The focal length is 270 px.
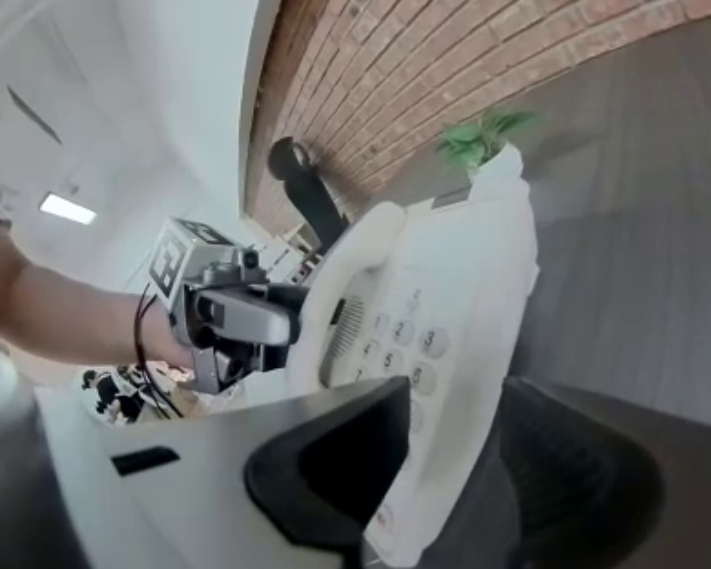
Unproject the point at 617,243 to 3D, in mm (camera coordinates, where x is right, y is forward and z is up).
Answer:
(161, 120, 22)

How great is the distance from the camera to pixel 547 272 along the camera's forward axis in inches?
6.22

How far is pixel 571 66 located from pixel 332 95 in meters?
0.84

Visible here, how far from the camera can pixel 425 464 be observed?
118 mm

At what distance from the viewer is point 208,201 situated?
4.36 meters

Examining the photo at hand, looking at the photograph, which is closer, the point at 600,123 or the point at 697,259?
the point at 697,259

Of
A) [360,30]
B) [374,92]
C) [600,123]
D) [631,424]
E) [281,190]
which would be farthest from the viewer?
[281,190]

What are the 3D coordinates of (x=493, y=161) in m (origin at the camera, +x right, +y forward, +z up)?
(0.129, 0.227, 0.121)

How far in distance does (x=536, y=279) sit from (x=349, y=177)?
1348 mm

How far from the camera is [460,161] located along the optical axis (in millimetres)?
249

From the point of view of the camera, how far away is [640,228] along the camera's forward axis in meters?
0.11

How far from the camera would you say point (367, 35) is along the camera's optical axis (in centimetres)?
61.2

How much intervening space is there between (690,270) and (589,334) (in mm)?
67

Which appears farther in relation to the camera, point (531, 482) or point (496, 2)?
point (496, 2)

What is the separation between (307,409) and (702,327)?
163 millimetres

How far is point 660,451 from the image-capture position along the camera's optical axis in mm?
29

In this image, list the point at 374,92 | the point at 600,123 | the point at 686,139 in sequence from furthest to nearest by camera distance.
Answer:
1. the point at 374,92
2. the point at 600,123
3. the point at 686,139

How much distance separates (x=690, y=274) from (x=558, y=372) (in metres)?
0.09

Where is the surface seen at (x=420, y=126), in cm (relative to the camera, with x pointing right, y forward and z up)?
(18.1, 77.6, 50.1)

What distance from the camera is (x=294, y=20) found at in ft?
2.39

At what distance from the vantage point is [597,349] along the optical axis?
105 millimetres

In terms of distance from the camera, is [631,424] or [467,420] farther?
[467,420]

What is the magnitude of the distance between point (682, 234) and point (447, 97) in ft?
2.37
